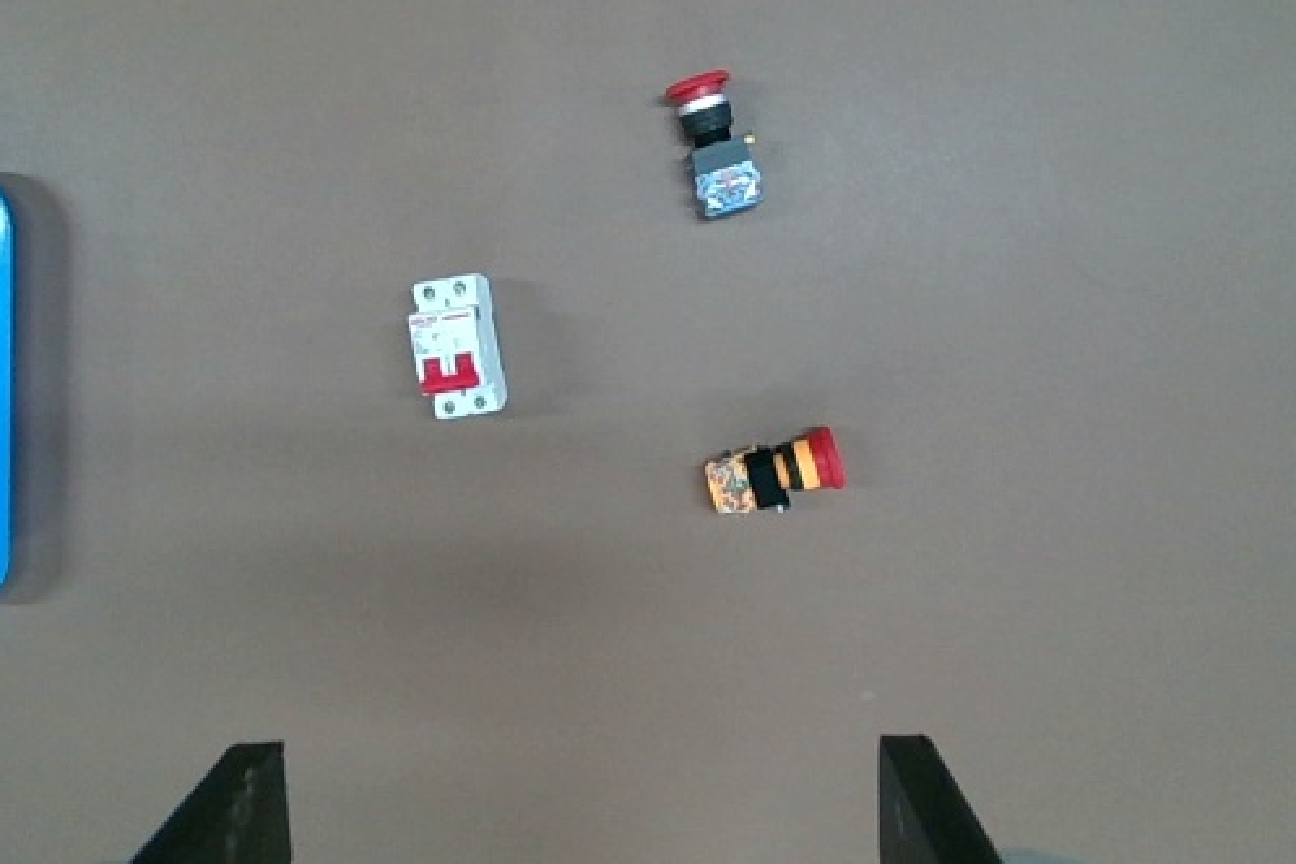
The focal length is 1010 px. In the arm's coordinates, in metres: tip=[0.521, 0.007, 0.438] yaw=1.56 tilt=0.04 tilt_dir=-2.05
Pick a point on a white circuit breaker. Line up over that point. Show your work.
White circuit breaker: pixel (454, 339)
Spot straight below the gripper: (652, 417)
Offset right in the image: about -0.104 m
Offset up in the image: about 0.051 m
Image right, in the arm's axes = (cos(yaw), sin(yaw)) = (cos(1.56), sin(1.56)) = (0.011, 1.000)
Image up, in the arm's axes = (-sin(yaw), cos(yaw)) = (-1.000, 0.011)
Move = offset right * image right + offset up * image up = -0.104 * (0.011, 1.000) + 0.051 * (-1.000, 0.011) = (-0.052, -0.103) m
Goal = tip + move = (0.521, 0.007) + (-0.052, -0.103) = (0.469, -0.096) m
Length of the move = sqrt((-0.052)^2 + (-0.103)^2) = 0.115 m
Lined up before moving (within 0.02 m)? 0.115 >= 0.02, so no
